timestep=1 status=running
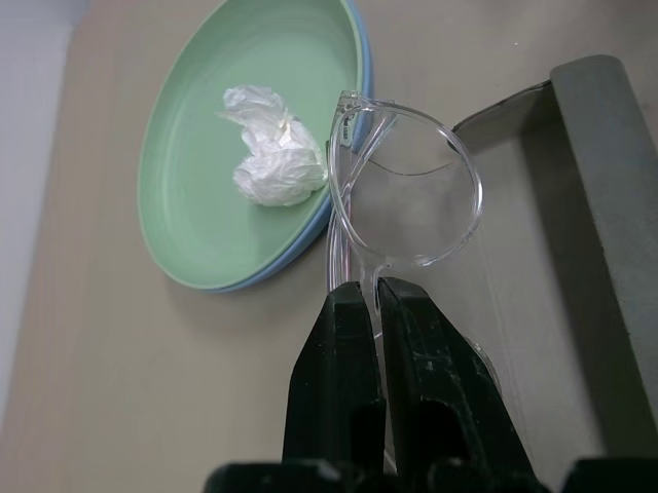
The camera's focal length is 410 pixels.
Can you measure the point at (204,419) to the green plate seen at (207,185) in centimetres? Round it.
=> 15
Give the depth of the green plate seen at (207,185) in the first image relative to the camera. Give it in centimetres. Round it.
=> 28
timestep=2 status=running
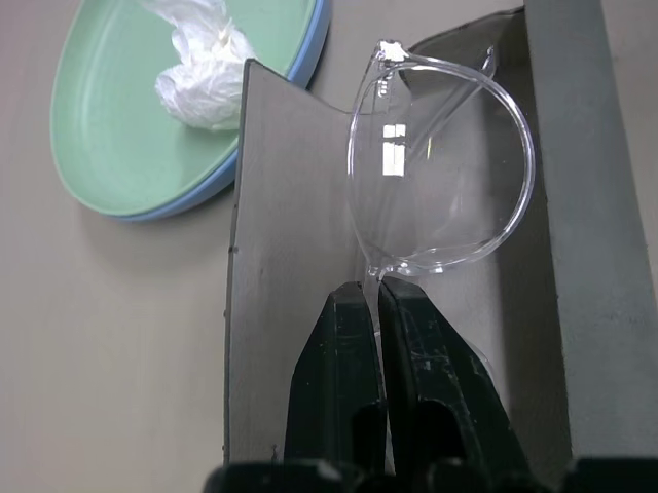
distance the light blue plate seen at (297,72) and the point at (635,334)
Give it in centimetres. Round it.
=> 15
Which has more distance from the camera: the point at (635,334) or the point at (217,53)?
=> point at (217,53)
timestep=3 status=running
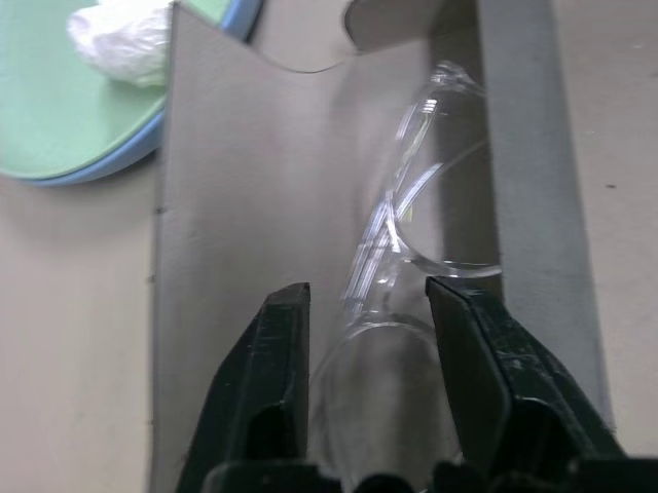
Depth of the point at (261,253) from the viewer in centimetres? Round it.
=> 14
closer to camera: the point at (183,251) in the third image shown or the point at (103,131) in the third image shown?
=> point at (183,251) in the third image shown
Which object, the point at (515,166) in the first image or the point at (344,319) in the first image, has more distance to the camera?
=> point at (515,166) in the first image
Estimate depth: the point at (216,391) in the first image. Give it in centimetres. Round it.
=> 25
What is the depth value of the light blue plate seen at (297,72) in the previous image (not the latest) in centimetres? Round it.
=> 17
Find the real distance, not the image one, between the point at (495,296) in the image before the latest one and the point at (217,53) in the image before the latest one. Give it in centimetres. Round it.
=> 15
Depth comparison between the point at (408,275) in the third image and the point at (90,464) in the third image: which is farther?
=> point at (90,464) in the third image
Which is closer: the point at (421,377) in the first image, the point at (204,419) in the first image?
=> point at (421,377) in the first image
